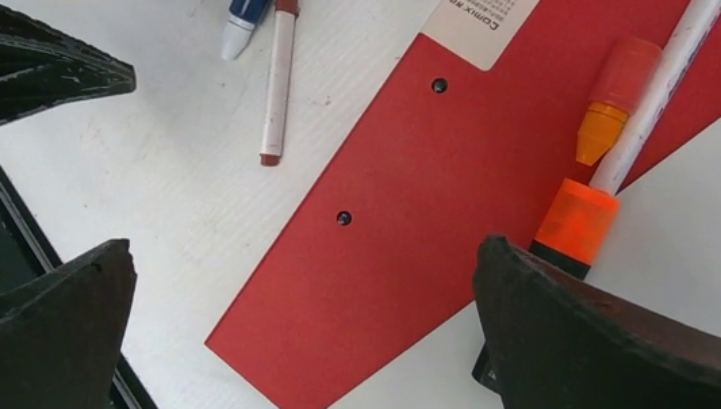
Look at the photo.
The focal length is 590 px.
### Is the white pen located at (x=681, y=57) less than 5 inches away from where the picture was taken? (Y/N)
N

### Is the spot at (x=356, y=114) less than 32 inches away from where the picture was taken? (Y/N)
Y

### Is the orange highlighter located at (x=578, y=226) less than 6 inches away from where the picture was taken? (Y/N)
N

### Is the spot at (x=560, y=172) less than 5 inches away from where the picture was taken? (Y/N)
N

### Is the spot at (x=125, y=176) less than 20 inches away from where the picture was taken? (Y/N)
Y

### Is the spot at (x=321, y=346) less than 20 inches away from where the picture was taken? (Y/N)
Y

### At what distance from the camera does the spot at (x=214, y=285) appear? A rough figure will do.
14 inches

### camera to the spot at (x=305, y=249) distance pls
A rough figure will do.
13 inches

